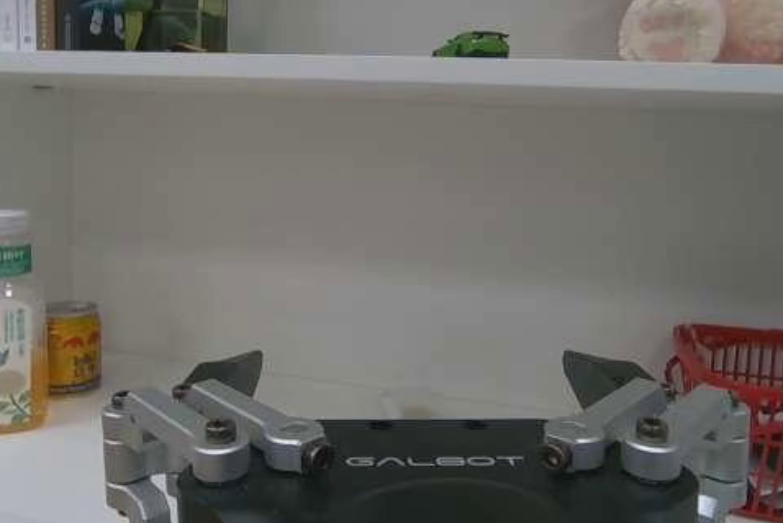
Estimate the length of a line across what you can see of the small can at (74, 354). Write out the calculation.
Physical span ~ 9.4 cm
Endpoints: (74, 302), (74, 392)
Span in the image = 392 - 302 = 90 px
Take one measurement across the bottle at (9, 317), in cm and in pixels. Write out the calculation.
Physical span ~ 20.4 cm
Endpoints: (9, 210), (9, 432)
Span in the image = 432 - 210 = 222 px
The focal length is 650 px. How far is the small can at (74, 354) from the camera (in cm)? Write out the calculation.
Distance from the camera = focal length * physical span / span in the image = 650 * 9.4 / 90 = 67.9 cm
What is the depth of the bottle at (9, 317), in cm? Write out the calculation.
Distance from the camera = focal length * physical span / span in the image = 650 * 20.4 / 222 = 59.7 cm
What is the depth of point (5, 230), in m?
0.58
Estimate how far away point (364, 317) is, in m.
0.74
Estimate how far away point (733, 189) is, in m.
0.63
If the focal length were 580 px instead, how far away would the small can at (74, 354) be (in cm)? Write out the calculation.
Distance from the camera = focal length * physical span / span in the image = 580 * 9.4 / 90 = 60.6 cm
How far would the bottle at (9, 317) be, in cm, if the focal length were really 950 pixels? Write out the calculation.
Distance from the camera = focal length * physical span / span in the image = 950 * 20.4 / 222 = 87.3 cm
